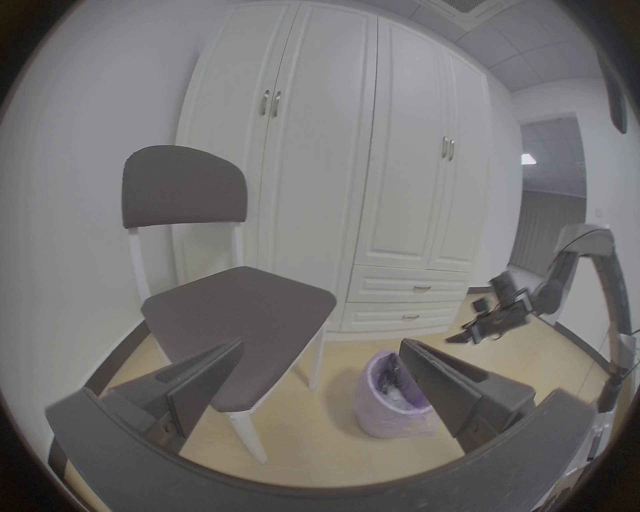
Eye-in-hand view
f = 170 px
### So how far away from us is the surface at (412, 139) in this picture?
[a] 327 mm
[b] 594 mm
b

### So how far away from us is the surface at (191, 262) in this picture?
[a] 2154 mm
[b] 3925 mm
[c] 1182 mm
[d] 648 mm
d

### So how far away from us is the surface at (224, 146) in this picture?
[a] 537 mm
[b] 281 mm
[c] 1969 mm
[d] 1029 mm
a

